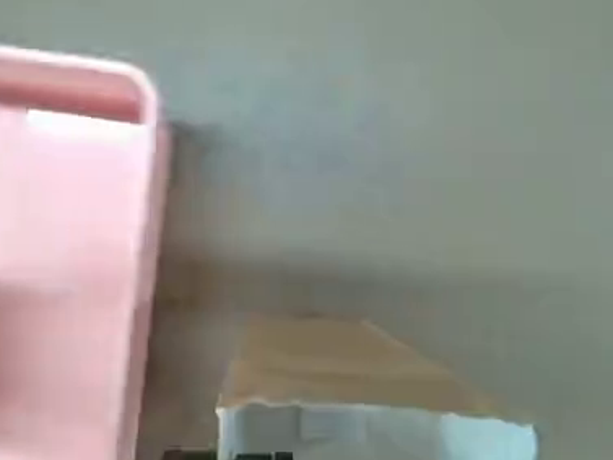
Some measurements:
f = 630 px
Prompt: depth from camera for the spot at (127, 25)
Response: Looks like 32 cm.

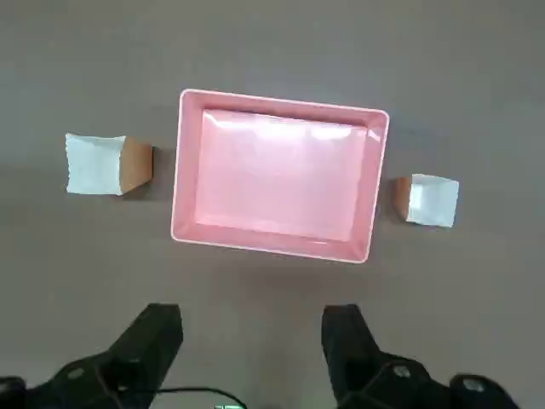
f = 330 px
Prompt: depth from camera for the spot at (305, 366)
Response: Looks like 66 cm.

